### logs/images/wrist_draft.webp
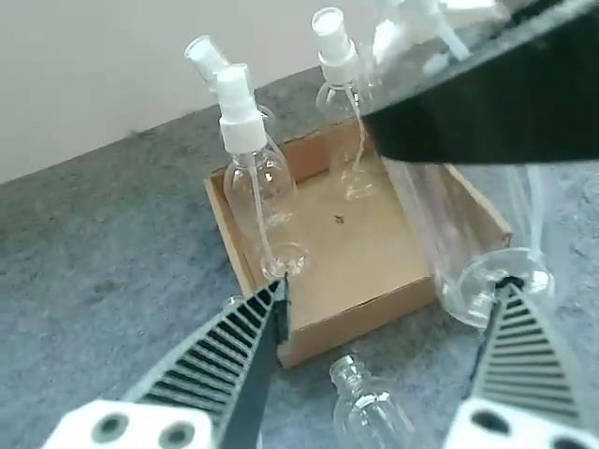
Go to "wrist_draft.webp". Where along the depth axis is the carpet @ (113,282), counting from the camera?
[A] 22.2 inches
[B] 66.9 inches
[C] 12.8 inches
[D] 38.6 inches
[C] 12.8 inches
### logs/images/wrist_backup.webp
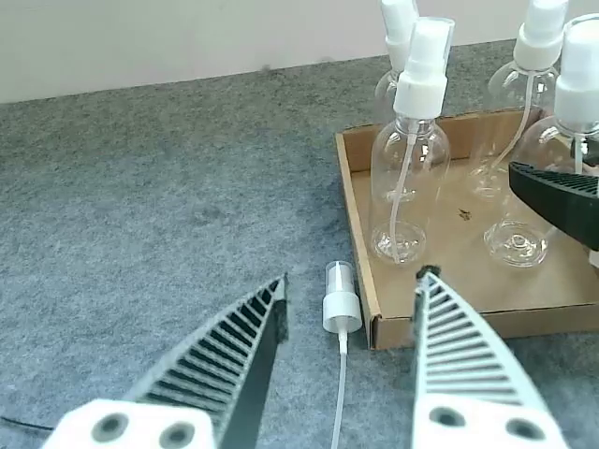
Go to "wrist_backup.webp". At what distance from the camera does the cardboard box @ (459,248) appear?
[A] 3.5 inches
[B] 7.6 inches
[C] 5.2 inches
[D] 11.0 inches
[D] 11.0 inches
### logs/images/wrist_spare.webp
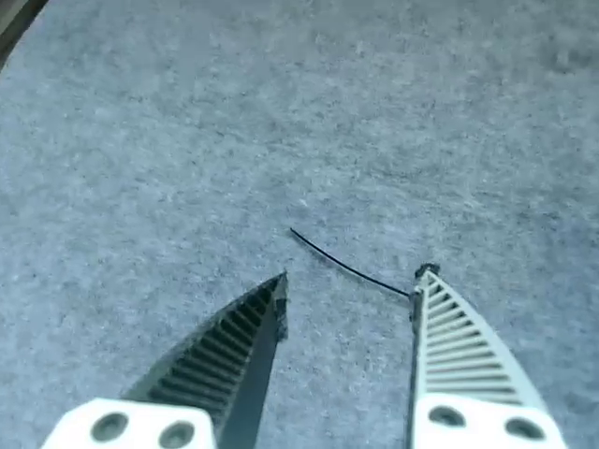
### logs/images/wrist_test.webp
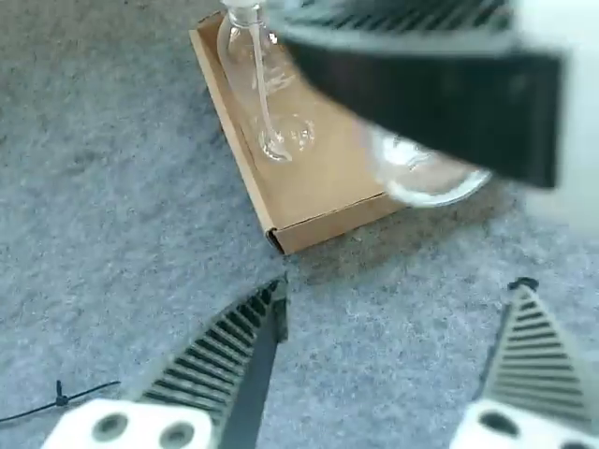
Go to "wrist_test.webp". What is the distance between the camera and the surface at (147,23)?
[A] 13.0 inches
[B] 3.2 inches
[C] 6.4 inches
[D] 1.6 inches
[A] 13.0 inches
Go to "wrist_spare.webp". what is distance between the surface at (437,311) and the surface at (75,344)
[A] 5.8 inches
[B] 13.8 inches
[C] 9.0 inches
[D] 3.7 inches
[C] 9.0 inches
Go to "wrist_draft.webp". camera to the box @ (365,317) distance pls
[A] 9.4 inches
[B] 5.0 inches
[A] 9.4 inches
